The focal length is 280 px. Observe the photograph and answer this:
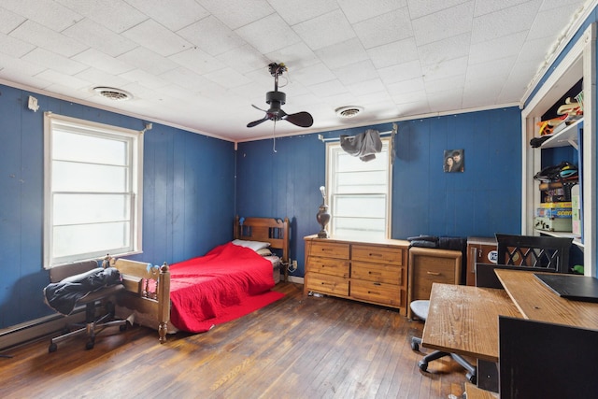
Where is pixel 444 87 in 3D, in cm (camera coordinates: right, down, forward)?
(142, -110, 274)

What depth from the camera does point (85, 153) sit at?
129 inches

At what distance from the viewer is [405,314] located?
3.25 metres

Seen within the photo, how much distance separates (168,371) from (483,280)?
233 centimetres

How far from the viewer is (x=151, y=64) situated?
2.28 meters

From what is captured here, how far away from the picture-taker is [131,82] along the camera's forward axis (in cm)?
264

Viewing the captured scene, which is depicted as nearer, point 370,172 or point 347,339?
point 347,339

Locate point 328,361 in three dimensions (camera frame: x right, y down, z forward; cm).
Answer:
(24, 134, 233)

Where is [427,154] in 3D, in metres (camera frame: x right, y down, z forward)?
(1.65, -0.58, 3.60)

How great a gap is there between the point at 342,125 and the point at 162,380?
3592 mm

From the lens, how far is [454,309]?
1322 millimetres

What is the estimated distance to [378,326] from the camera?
2.97m

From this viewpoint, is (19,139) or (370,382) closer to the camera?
(370,382)

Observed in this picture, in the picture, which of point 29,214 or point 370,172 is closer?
point 29,214

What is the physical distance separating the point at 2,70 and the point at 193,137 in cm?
220

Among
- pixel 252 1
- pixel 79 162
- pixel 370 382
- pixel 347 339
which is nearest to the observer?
pixel 252 1

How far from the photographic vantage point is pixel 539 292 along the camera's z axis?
1.16 m

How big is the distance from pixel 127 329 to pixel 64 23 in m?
2.69

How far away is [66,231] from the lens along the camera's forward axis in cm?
311

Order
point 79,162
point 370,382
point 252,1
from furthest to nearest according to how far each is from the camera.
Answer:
point 79,162 → point 370,382 → point 252,1

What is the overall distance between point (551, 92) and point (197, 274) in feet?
12.9

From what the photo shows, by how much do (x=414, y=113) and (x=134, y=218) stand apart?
3.86 m

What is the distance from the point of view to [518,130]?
10.2ft
